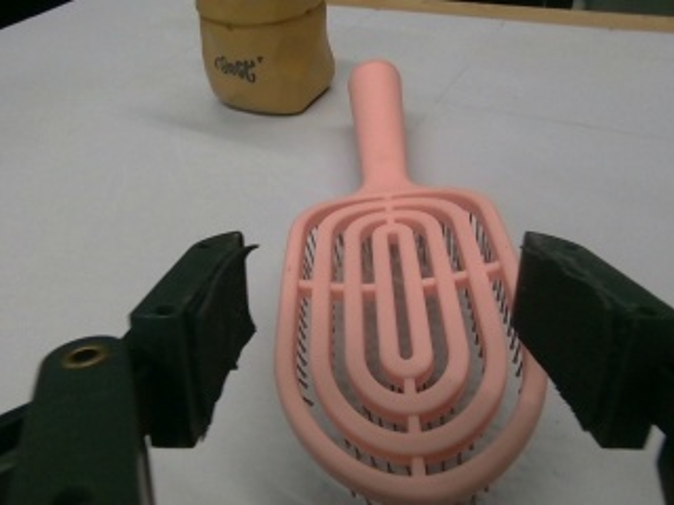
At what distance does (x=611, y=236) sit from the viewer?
7.38 inches

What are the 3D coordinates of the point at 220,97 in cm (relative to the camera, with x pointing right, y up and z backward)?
(-7.8, 10.4, -30.8)

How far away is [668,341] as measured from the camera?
0.067 metres

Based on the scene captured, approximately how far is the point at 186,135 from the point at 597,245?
239 mm

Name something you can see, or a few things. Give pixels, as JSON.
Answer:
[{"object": "brush", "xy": [405, 325]}]

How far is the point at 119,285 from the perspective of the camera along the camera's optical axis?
0.202 m

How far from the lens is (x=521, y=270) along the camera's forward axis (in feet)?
0.312

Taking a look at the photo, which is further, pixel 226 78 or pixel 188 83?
pixel 188 83

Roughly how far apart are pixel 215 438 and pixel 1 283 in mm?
140

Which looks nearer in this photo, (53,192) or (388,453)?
(388,453)

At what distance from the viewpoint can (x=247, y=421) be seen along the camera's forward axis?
0.490ft

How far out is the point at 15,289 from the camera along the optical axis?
207mm

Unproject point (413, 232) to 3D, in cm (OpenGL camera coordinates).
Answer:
(2.7, 0.7, -16.2)

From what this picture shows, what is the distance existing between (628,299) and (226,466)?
0.394 feet

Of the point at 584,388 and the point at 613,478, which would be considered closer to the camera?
the point at 584,388

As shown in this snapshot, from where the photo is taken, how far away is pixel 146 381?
69 millimetres

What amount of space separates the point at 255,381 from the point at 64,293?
0.341 ft

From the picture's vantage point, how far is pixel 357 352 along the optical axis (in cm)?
12.7
